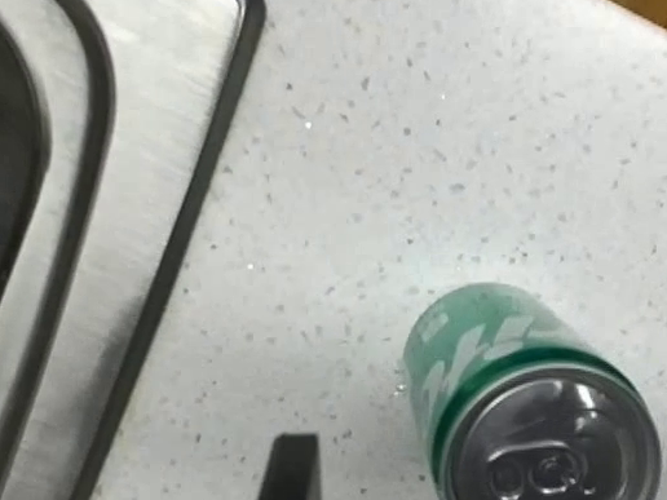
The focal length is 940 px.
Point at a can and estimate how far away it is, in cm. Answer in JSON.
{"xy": [534, 421], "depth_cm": 22.6}
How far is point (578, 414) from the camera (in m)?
0.23
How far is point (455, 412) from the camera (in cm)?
22.8
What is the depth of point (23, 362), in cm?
31.5
